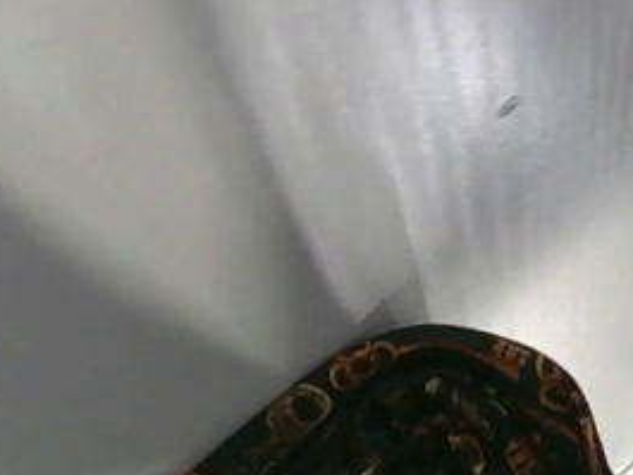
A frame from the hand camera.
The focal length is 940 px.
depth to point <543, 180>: 13.4 cm
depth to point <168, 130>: 8.4 cm
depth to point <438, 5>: 9.5 cm
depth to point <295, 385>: 12.5 cm
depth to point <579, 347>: 19.7 cm
